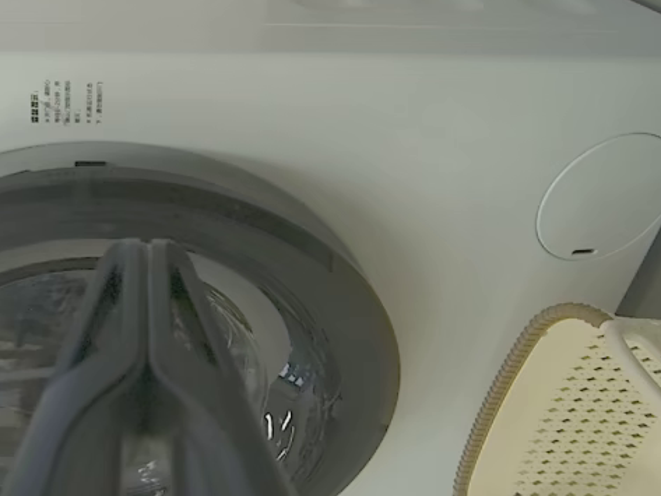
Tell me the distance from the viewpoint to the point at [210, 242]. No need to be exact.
44 cm
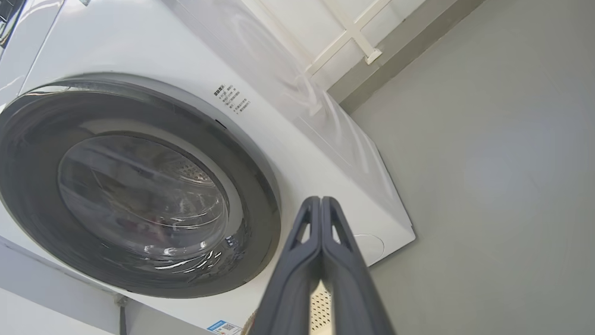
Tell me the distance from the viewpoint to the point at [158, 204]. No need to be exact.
58 cm
